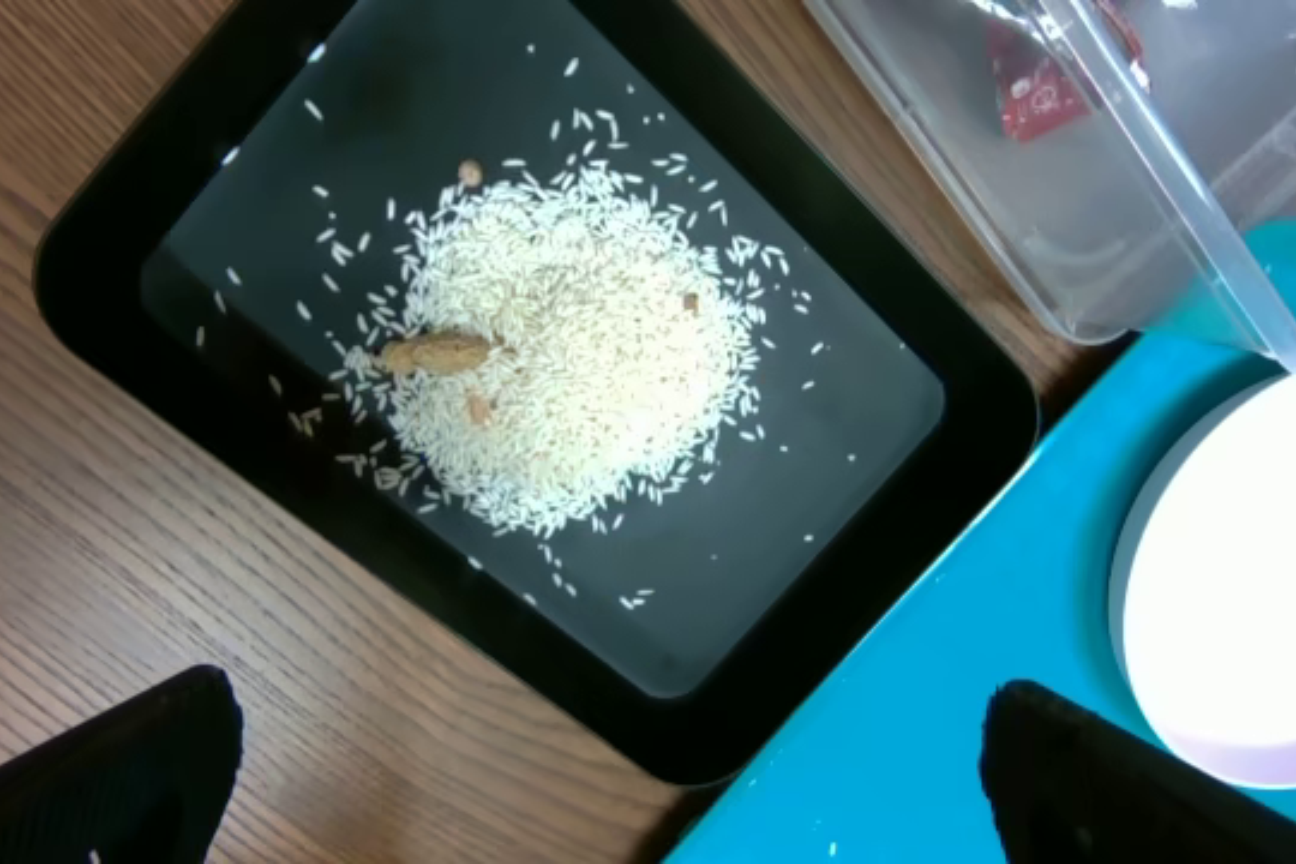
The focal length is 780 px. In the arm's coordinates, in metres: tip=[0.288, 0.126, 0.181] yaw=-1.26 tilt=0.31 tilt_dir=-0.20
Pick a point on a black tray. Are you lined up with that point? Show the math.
Black tray: pixel (685, 675)
Spot straight below the gripper: (530, 435)
Error right in the picture ≈ 0.061 m
Error up in the picture ≈ -0.098 m
Picture right, in the arm's axes = (cos(yaw), sin(yaw)) = (cos(-1.26), sin(-1.26)) = (0.306, -0.952)
Picture up, in the arm's axes = (-sin(yaw), cos(yaw)) = (0.952, 0.306)
Move = error right · picture right + error up · picture up = 0.061 · (0.306, -0.952) + (-0.098) · (0.952, 0.306) = (-0.075, -0.088) m
New position = tip + move = (0.288, 0.126) + (-0.075, -0.088) = (0.213, 0.038) m
Length of the move = √((-0.075)² + (-0.088)²) = 0.116 m
Lined up (within 0.02 m)? 0.116 ≥ 0.02, so no
